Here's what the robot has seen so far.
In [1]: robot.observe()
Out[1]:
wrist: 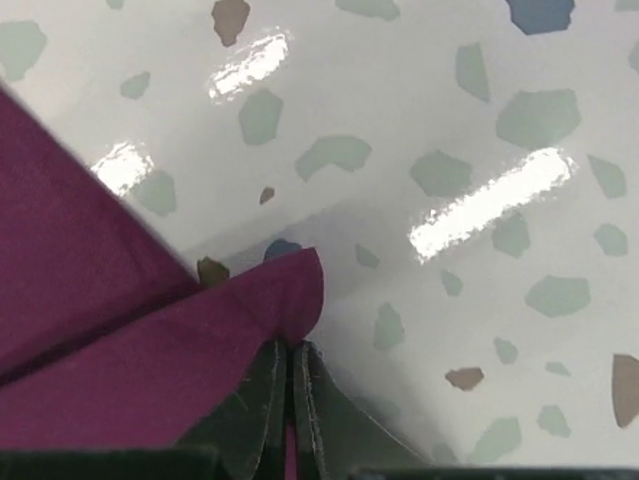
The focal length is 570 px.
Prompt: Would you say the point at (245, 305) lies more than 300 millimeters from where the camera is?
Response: Nope.

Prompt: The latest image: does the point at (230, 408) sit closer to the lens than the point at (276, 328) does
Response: Yep.

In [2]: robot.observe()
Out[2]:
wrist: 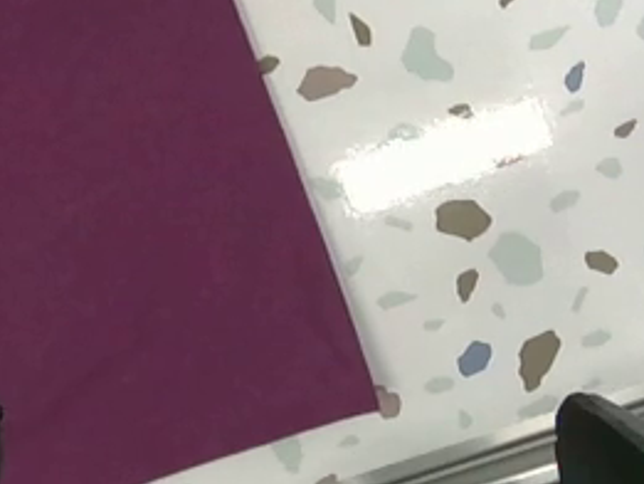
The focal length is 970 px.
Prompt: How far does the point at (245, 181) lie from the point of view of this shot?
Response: Around 360 millimeters.

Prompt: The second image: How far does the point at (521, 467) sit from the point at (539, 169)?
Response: Around 126 millimeters.

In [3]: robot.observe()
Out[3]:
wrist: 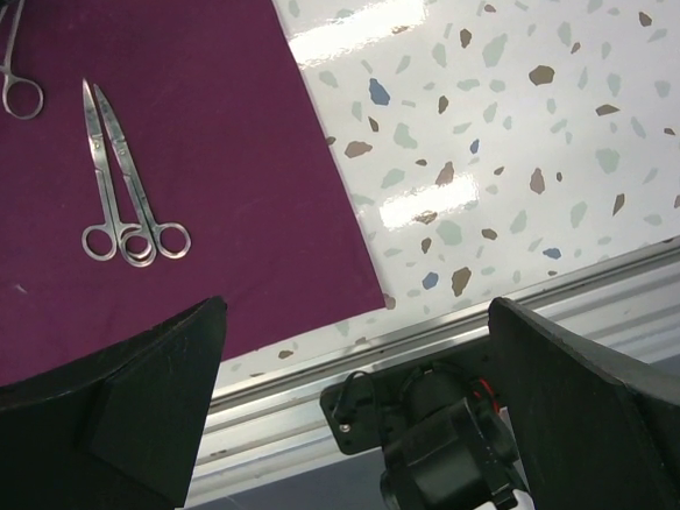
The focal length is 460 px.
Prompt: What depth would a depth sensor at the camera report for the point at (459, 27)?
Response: Around 326 millimeters.

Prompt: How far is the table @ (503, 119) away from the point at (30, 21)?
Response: Around 346 millimeters.

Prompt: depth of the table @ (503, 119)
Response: Around 345 millimeters.

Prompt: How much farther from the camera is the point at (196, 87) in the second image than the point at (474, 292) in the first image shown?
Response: 188 millimeters.

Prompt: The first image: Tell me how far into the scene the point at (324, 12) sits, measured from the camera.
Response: Around 137 millimeters.

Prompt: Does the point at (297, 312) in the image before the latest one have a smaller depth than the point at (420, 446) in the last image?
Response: Nope.

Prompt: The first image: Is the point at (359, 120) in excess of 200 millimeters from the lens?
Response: Nope.

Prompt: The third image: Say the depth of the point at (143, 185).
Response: Around 358 millimeters.

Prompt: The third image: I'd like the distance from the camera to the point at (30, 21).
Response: Around 325 millimeters.

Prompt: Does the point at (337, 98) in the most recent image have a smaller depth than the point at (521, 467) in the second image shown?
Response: Yep.

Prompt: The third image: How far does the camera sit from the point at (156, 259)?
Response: Around 375 millimeters.

